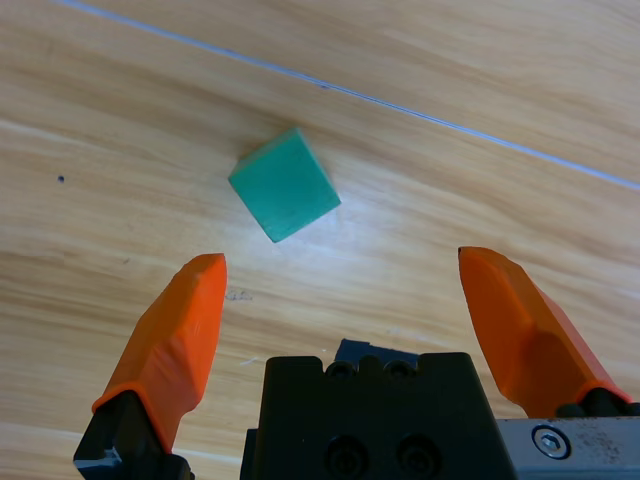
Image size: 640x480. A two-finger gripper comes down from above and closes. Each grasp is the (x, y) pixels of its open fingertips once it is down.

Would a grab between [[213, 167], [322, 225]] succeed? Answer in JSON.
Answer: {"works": true}

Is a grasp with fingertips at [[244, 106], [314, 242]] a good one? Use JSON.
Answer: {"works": true}

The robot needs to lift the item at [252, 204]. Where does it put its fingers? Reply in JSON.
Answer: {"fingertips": [[238, 206], [335, 144]]}

